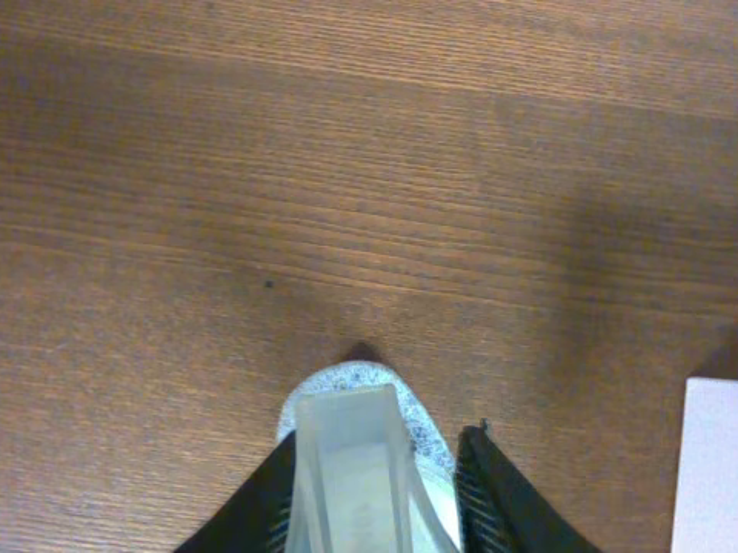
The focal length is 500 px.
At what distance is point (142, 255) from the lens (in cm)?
24.2

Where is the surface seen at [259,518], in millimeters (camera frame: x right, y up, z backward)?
(-14, -31, -64)

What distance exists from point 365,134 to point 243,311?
104 mm

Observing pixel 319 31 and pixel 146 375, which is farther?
pixel 319 31

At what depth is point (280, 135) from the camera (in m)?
0.25

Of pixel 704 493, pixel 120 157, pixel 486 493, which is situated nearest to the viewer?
pixel 486 493

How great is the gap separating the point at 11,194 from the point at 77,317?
71 mm

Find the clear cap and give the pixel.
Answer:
[351, 463]

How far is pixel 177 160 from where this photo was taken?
0.25 meters

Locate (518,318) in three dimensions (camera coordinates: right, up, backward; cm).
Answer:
(7.0, -2.0, -23.2)

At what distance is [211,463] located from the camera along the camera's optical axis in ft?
0.74

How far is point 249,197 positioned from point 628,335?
0.630 ft

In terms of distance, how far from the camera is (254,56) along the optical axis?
10.13 inches

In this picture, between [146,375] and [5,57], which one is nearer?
[146,375]

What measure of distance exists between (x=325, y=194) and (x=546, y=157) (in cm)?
11.1

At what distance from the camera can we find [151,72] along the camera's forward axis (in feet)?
0.84

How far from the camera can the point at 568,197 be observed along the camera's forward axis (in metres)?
0.24

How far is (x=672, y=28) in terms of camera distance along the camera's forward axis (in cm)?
25.4
